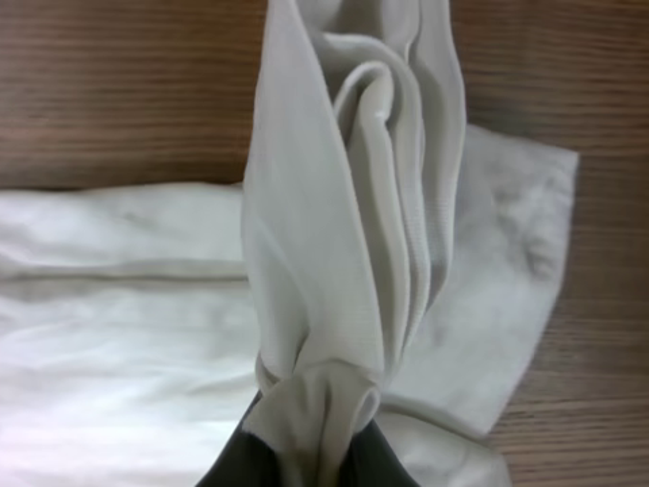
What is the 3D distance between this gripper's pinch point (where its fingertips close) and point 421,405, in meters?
0.122

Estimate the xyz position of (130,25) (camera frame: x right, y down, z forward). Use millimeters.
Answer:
(-63, -71, 140)

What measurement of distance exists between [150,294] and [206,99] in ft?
0.235

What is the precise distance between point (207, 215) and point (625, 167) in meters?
0.168

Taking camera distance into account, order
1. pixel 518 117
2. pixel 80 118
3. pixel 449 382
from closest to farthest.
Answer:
1. pixel 80 118
2. pixel 518 117
3. pixel 449 382

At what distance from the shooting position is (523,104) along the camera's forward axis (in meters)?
0.167

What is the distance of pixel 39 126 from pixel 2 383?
0.095 meters

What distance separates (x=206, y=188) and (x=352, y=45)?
69 millimetres

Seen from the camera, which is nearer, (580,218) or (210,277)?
(210,277)

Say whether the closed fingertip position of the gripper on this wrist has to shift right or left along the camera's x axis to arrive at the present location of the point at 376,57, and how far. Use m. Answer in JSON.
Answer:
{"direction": "right", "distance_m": 0.019}

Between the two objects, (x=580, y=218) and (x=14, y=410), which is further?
(x=580, y=218)

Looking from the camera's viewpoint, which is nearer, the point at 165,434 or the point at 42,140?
the point at 42,140

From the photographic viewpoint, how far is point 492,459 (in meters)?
0.220

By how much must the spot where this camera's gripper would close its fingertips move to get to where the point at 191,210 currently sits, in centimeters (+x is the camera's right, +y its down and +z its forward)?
(-4.4, -4.6, 5.8)

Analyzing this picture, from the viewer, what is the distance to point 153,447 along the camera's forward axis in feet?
0.585

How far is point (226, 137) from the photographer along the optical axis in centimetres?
15.6

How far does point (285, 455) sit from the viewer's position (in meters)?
0.072

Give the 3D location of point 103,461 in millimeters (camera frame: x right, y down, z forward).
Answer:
(-91, 90, 177)

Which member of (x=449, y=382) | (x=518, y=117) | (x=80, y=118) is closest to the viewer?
(x=80, y=118)

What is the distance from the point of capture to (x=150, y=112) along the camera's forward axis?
15.0 cm

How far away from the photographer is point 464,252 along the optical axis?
6.89 inches

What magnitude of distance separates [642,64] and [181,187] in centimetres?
17.9

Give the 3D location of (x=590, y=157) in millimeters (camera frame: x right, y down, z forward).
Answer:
(107, -34, 177)

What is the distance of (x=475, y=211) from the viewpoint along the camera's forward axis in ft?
0.562

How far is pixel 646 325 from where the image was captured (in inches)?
8.24

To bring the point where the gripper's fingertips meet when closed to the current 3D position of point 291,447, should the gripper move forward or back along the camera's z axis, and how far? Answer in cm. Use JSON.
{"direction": "back", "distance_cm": 2.2}

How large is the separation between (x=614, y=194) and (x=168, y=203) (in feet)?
0.587
